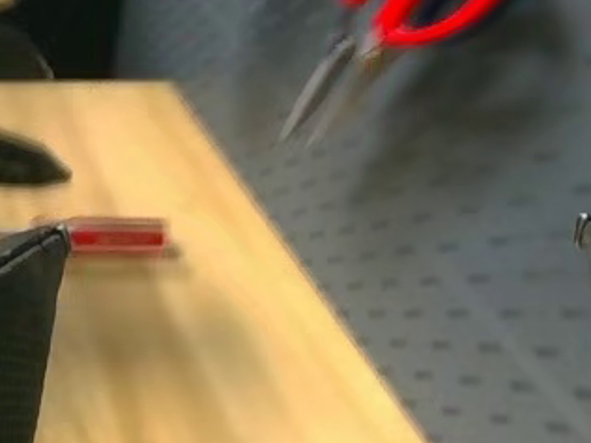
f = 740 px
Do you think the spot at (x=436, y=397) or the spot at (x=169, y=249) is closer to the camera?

The spot at (x=436, y=397) and the spot at (x=169, y=249) differ in depth, and the closer of them is the spot at (x=436, y=397).

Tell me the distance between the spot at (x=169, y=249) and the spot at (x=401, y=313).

The spot at (x=169, y=249) and the spot at (x=401, y=313) are 16.3 cm apart.

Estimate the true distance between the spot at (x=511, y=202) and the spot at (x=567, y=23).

The real-world distance between the spot at (x=511, y=202) and the spot at (x=567, y=23) is approximately 8.4 cm.

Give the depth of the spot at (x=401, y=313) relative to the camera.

The spot at (x=401, y=313) sits 42.5 cm from the camera.

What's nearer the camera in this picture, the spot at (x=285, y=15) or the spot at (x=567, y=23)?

Of the two, the spot at (x=285, y=15) and the spot at (x=567, y=23), the one nearest the camera is the spot at (x=567, y=23).

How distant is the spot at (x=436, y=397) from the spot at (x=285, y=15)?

Going straight from the spot at (x=285, y=15) to the spot at (x=436, y=397) covers 26.6 cm.

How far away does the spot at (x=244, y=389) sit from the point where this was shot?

The distance between the lens and the spot at (x=244, y=389) is 41.7 cm.

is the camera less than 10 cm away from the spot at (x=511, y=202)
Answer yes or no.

no

